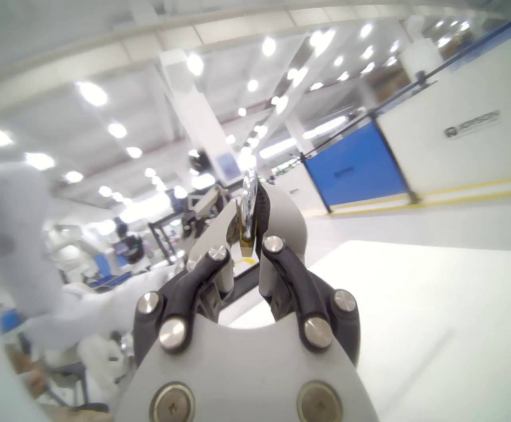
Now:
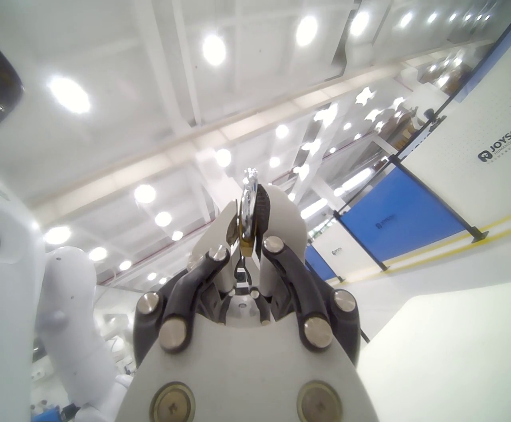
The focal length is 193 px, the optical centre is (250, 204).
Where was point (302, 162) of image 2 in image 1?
[282, 92]
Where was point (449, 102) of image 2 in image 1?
[442, 68]
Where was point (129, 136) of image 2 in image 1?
[75, 13]
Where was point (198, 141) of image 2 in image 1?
[165, 36]
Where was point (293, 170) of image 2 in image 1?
[271, 100]
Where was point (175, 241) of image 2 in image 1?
[132, 158]
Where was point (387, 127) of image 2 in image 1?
[374, 75]
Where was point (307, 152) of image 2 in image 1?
[290, 81]
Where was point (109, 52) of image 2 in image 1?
out of view
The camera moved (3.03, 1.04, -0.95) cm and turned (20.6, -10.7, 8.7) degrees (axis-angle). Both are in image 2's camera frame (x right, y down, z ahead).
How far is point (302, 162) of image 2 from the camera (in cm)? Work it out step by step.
Match in image 1: (282, 92)
Lens distortion: small
Without the rotation = (282, 92) rotated by (-20.6, 10.7, -8.7) degrees = (303, 163)
Disparity in x = 303 - 302 = 1 px, too small to triangulate
Estimated depth: about 538.6 cm
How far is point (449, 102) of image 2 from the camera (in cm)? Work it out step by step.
Match in image 1: (442, 68)
Lens distortion: too large to triangulate
Estimated depth: about 146.2 cm
